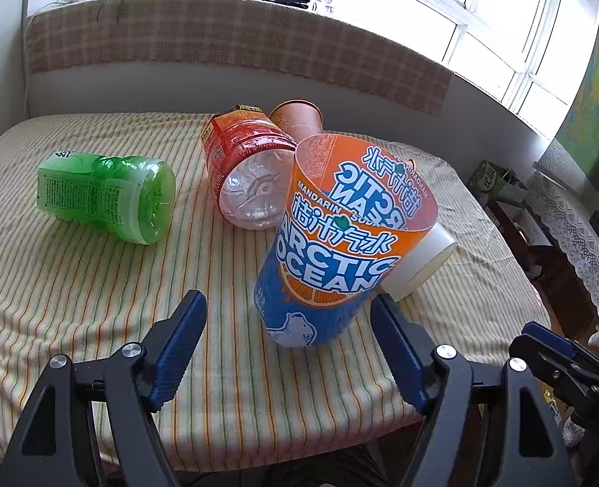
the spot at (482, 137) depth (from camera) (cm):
63.3
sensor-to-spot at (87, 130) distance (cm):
26.5
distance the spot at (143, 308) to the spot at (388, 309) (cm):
15.0
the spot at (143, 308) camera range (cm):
15.8
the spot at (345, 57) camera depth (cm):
42.5
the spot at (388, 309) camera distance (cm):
10.2
